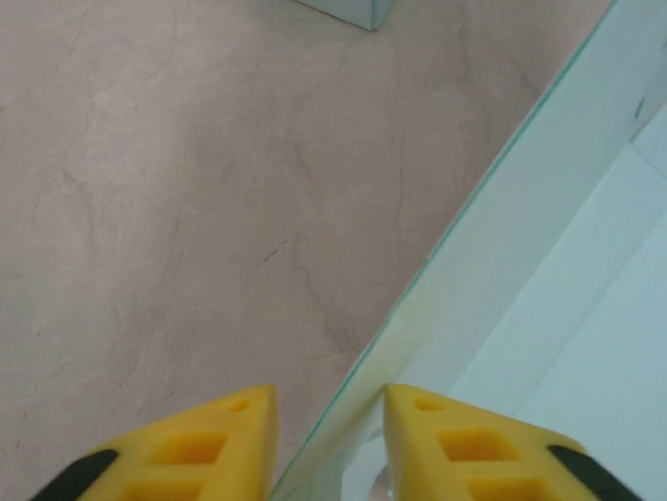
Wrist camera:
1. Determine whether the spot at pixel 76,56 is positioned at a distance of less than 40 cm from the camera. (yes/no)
Yes
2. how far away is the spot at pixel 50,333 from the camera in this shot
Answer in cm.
The camera is 23.0 cm from the spot at pixel 50,333.
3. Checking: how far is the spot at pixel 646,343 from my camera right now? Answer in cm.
That's 20.2 cm.
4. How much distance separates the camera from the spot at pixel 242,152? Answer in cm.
The spot at pixel 242,152 sits about 24.5 cm away.
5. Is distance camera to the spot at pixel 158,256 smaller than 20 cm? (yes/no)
No
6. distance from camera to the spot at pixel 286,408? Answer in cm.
About 21.4 cm.
